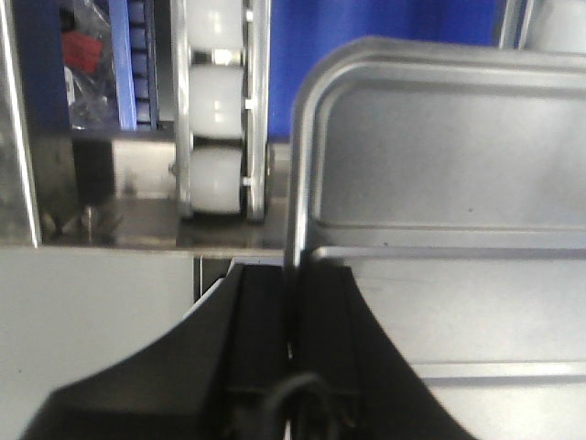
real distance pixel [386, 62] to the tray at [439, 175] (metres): 0.04
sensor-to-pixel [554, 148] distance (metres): 0.13
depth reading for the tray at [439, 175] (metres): 0.13
